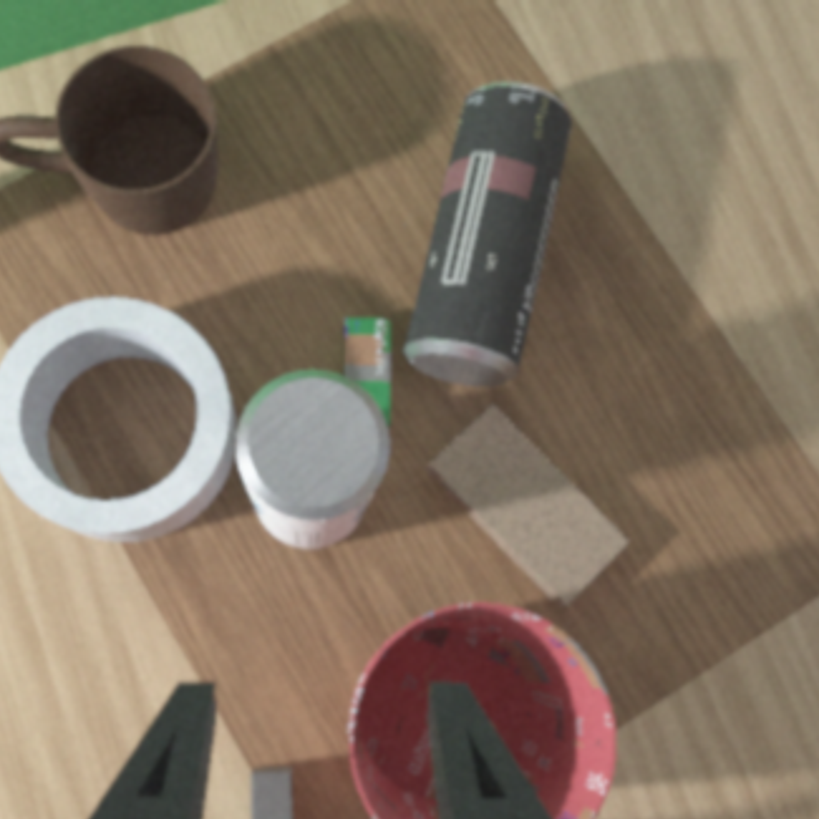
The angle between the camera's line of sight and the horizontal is 76°.
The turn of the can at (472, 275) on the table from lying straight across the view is 77°.
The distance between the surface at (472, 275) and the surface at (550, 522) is 11.9 centimeters.
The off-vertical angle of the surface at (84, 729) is 90°.
